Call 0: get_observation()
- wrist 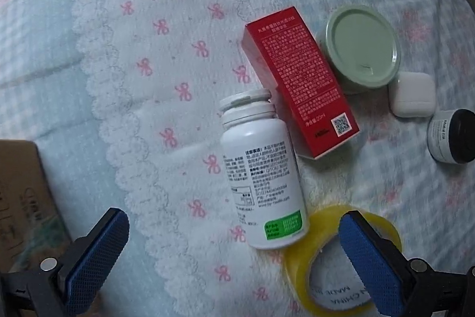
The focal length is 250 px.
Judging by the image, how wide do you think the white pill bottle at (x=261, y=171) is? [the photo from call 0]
47 millimetres
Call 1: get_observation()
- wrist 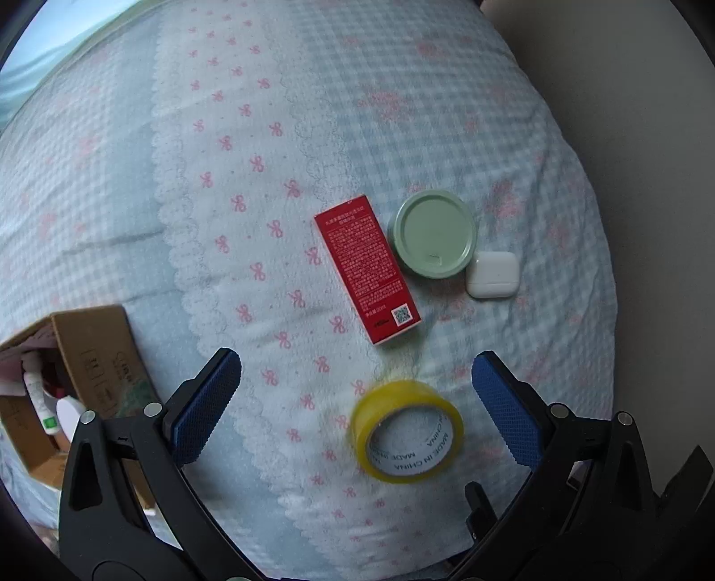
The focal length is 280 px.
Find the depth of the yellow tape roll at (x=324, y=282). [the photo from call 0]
194 millimetres
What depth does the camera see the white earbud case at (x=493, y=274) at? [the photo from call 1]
232 millimetres
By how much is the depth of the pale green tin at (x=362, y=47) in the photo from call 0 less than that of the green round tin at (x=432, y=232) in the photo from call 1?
38 millimetres
